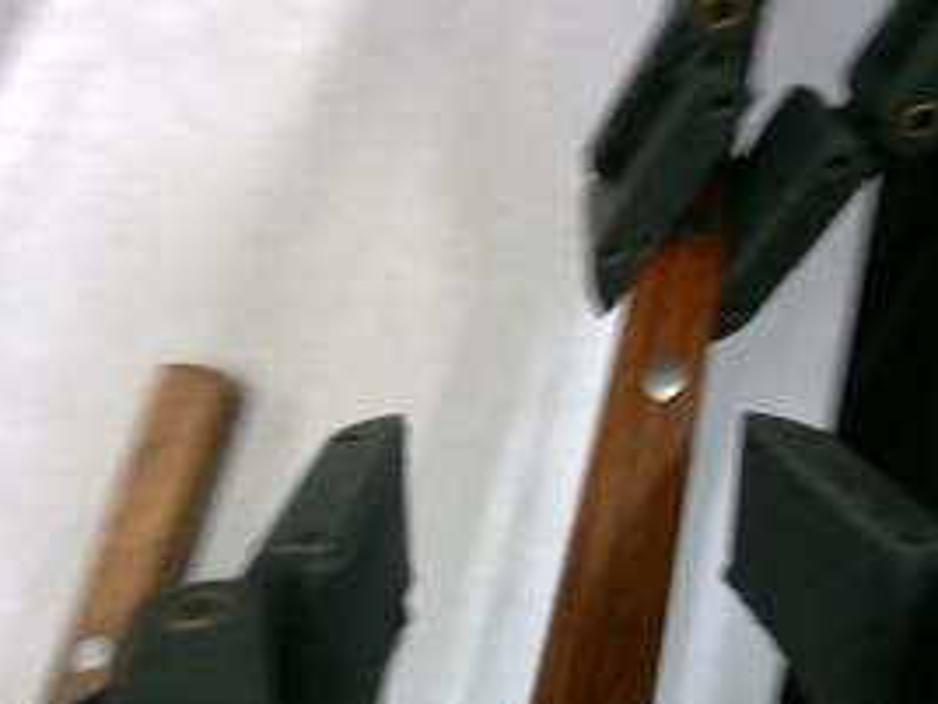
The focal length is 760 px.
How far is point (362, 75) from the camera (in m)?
0.192
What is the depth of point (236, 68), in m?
0.191
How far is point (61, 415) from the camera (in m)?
0.168
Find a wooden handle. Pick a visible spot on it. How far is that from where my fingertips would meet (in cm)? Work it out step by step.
Where the fingertips would meet: pixel (575, 471), depth ≈ 11.4 cm
Wooden handle: pixel (194, 394), depth ≈ 16.1 cm
Ahead = object depth - fingertip depth = 16.1 - 11.4 = 4.7 cm
Right of the fingertips ≈ -7.7 cm
Down from the fingertips ≈ -1.3 cm
Total distance = sqrt(ahead^2 + right^2 + down^2) = sqrt(4.7^2 + (-7.7)^2 + (-1.3)^2) = 9.1 cm
